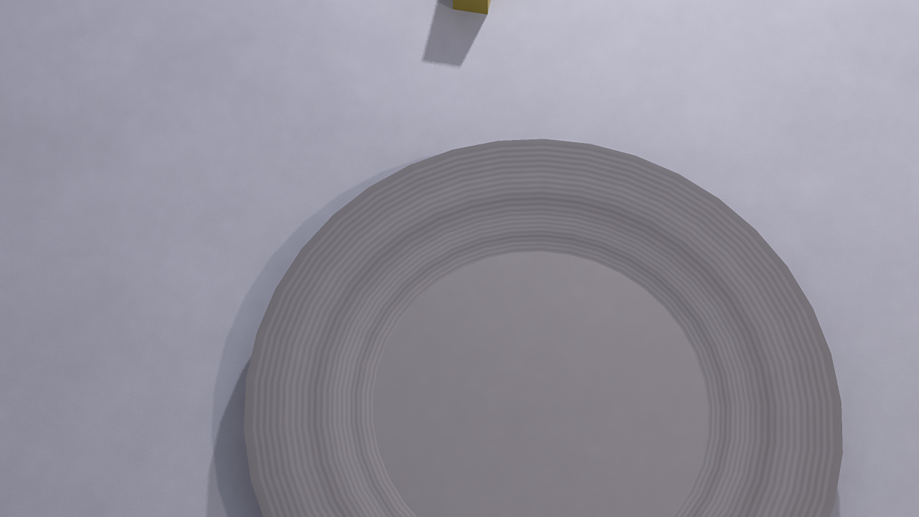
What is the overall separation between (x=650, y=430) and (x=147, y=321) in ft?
0.785

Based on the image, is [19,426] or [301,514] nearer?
[301,514]

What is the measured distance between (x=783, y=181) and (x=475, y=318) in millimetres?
173

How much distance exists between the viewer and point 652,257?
0.517m

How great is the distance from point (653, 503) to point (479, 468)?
0.253 feet

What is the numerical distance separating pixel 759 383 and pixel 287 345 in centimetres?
21.3

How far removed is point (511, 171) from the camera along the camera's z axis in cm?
53.1

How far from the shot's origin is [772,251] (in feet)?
1.665

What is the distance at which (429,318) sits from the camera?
50.9 cm

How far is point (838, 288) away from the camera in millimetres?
519

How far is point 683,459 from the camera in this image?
478 millimetres

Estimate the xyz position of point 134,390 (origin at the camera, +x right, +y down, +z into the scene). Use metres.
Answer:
(-0.149, 0.061, 0.498)

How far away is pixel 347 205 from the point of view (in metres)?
0.520

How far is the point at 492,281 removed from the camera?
517mm

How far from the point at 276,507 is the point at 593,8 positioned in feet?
1.035

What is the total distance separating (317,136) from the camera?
558 millimetres

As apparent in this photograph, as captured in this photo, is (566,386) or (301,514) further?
(566,386)

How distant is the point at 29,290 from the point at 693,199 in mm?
322

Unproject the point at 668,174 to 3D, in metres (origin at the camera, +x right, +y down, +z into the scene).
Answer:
(0.102, -0.041, 0.526)

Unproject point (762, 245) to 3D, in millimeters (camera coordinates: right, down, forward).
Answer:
(142, -6, 509)
